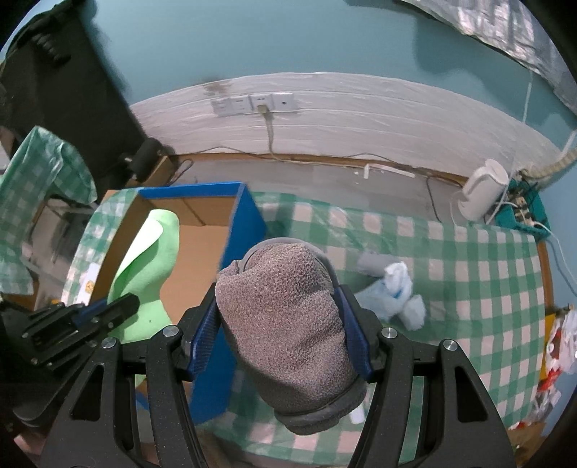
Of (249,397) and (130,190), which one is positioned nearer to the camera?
(249,397)

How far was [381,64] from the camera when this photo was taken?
48.3 cm

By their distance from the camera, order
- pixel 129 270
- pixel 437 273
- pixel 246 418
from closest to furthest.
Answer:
pixel 129 270
pixel 246 418
pixel 437 273

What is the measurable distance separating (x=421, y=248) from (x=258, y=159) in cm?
84.9

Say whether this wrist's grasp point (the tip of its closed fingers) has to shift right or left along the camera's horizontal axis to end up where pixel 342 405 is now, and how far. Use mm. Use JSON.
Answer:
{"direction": "right", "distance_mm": 30}

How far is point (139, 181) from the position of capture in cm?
91.9

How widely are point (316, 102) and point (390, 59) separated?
311mm

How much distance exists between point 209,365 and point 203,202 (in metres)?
0.240

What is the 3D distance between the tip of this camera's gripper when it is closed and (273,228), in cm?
24.0

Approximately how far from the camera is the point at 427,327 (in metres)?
0.263

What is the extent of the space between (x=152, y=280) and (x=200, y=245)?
0.711 feet

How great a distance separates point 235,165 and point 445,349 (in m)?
1.055

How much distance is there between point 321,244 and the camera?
13.40 inches

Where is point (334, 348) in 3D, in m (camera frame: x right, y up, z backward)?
(0.025, -0.051, -0.088)

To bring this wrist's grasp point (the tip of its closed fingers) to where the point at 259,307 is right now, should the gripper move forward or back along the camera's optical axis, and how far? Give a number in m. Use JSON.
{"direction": "back", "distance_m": 0.034}

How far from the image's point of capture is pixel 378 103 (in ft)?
2.010

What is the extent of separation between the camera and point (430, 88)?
1.576 ft

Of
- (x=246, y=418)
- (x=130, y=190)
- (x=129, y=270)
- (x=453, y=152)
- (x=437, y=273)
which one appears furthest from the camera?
(x=453, y=152)

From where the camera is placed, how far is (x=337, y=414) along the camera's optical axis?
81 mm

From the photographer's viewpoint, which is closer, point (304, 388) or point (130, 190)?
point (304, 388)

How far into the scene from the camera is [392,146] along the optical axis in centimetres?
75.1

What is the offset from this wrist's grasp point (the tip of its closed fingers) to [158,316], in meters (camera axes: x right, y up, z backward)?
(-0.110, -0.039, -0.041)

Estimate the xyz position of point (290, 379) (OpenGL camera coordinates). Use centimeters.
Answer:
(0.5, -6.5, -8.4)

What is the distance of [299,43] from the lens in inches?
19.49

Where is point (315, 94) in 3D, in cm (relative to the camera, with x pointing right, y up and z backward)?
(12.5, 48.1, -65.7)

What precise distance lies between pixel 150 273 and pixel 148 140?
1.059 meters

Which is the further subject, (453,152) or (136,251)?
(453,152)
